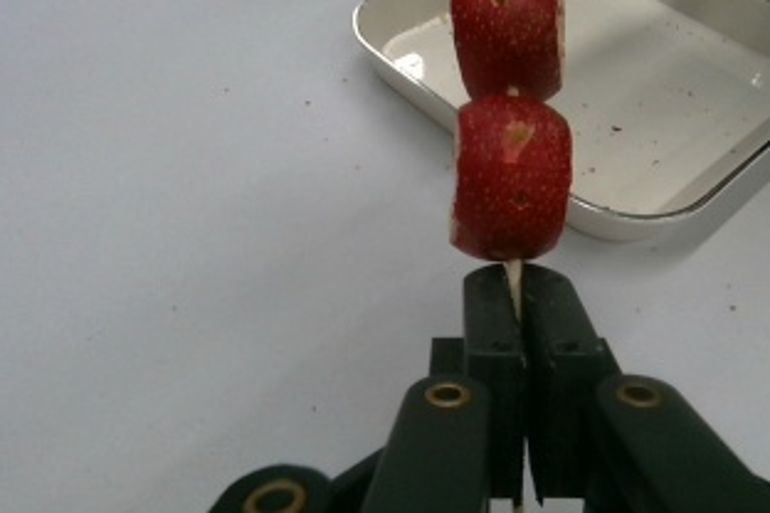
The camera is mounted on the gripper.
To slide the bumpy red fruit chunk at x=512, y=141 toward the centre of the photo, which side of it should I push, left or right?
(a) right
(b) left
a

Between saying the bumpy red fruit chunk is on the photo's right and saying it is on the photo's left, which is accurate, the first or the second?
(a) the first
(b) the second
a

